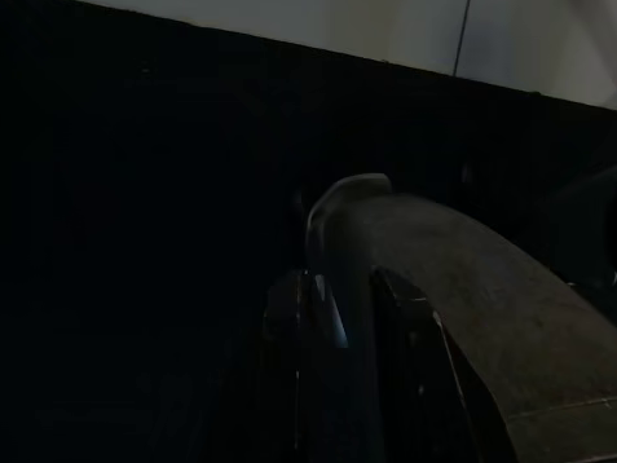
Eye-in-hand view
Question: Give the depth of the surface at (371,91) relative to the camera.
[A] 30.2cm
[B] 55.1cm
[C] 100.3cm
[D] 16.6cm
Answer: B

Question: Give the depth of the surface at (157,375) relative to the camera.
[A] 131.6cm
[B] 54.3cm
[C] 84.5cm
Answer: B

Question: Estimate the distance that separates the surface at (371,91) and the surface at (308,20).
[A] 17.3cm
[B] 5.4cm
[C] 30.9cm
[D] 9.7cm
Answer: D

